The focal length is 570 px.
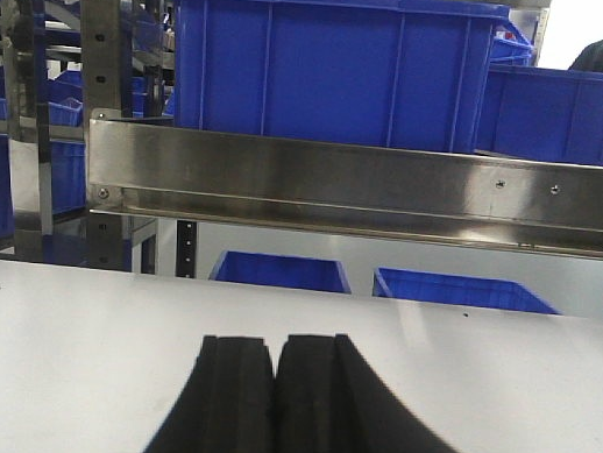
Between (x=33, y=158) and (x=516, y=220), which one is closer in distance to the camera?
(x=516, y=220)

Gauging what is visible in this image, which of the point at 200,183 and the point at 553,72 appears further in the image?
the point at 553,72

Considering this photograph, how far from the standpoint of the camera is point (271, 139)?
60.4cm

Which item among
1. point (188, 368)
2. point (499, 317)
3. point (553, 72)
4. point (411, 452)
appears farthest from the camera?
point (553, 72)

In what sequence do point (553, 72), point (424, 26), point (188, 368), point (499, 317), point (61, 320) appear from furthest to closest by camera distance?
1. point (553, 72)
2. point (499, 317)
3. point (424, 26)
4. point (61, 320)
5. point (188, 368)

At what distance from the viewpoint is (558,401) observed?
0.522m

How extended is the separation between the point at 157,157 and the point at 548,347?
0.450m

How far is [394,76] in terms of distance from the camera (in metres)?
0.605

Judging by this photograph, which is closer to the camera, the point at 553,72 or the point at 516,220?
the point at 516,220

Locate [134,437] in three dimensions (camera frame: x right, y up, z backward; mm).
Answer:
(-122, -154, -417)

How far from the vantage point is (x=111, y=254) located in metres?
0.786

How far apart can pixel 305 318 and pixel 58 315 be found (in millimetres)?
246

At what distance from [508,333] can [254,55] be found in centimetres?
39.4

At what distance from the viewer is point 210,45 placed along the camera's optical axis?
1.955 ft

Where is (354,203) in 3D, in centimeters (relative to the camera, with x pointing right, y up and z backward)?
(5.7, 2.5, -62.1)

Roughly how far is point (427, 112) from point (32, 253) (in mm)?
531

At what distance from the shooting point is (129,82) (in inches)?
29.00

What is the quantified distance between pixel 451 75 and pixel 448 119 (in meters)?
0.045

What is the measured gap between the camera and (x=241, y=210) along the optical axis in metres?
0.635

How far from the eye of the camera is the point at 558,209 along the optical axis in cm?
63.2

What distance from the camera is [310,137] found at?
2.030ft

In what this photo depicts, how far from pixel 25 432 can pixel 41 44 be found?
470mm

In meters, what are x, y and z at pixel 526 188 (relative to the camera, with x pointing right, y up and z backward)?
(0.237, 0.040, -0.622)
